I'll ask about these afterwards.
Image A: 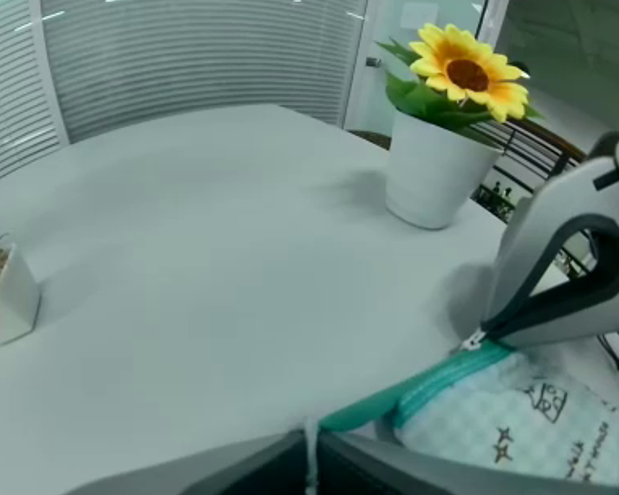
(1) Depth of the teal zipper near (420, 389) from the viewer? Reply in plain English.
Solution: Estimated at 9.3 cm.
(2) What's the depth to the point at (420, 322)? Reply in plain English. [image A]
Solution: 15.1 cm.
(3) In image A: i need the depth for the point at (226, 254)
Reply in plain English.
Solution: I'd say 18.5 cm.
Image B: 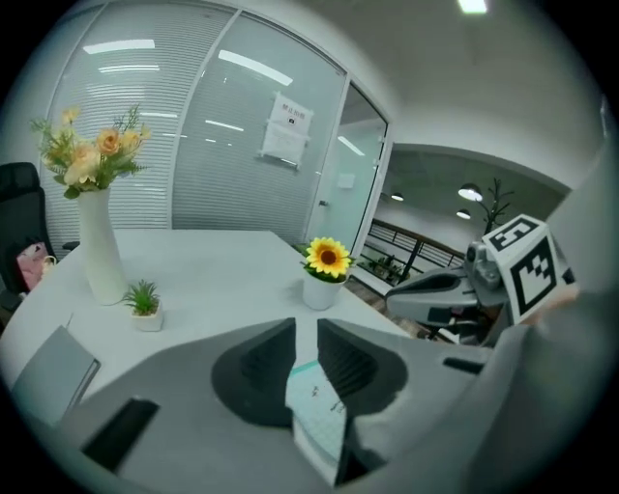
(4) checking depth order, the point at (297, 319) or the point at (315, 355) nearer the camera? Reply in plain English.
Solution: It's the point at (315, 355).
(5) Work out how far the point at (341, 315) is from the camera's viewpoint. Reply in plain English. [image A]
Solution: Its depth is about 15.0 cm.
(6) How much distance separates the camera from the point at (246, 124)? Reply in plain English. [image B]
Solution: 72.4 cm.
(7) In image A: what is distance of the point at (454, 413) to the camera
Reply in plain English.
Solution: The camera is 8.0 cm from the point at (454, 413).
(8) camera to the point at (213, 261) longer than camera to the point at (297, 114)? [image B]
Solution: No.
